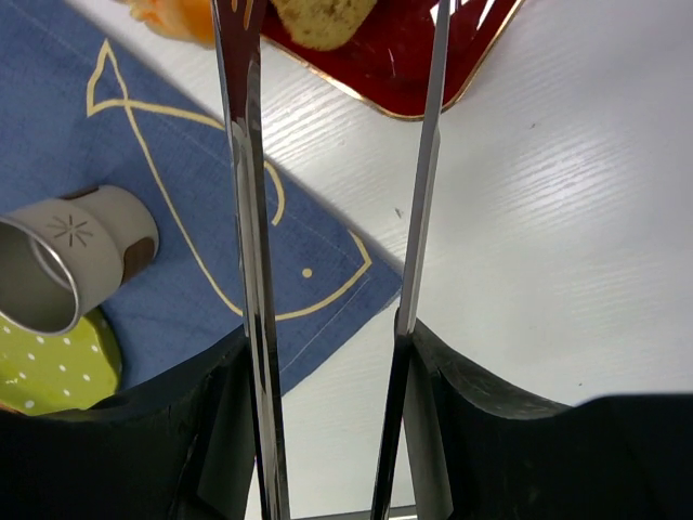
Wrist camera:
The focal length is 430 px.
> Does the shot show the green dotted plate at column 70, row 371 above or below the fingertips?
below
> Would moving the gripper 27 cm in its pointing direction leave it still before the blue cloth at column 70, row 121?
no
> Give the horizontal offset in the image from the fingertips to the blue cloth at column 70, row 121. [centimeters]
17.5 cm to the left
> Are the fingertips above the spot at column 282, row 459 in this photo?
yes
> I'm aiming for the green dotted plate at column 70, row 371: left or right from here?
left
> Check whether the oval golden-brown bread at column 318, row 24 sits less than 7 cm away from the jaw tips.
no
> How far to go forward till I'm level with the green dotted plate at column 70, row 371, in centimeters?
9.6 cm
